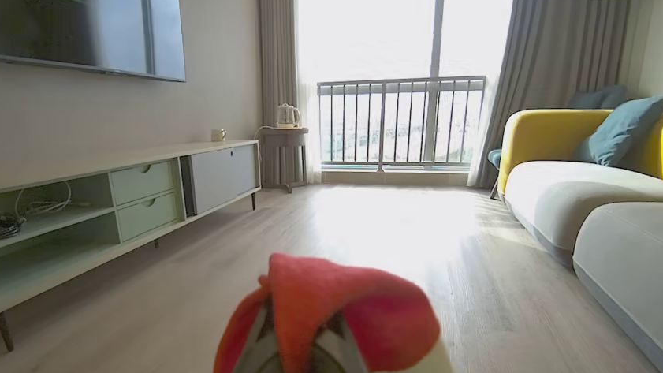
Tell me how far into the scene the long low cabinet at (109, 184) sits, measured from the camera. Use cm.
I'd say 137.8 cm.
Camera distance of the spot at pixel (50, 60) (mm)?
About 1474 mm from the camera.
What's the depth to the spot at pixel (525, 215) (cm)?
Around 202.1 cm.
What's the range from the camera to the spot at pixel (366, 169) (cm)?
366.1 cm from the camera.
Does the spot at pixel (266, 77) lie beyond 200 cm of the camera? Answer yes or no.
Yes.
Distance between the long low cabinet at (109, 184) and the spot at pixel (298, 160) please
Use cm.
About 198.8 cm apart.
